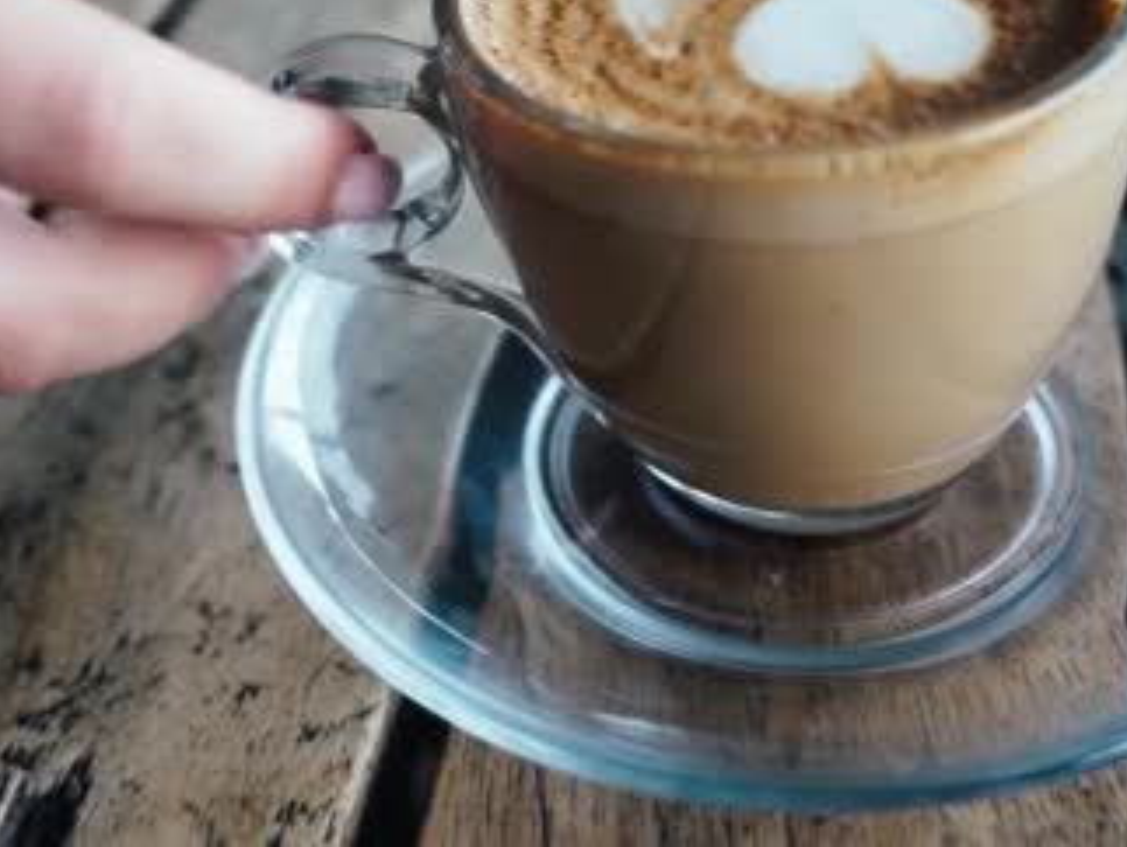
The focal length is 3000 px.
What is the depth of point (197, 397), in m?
0.418
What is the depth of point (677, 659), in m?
0.357
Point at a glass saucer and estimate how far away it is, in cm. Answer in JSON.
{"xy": [827, 624], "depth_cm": 36.4}
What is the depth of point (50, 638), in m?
0.373
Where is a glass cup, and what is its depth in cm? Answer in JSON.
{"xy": [764, 250], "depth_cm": 34.6}
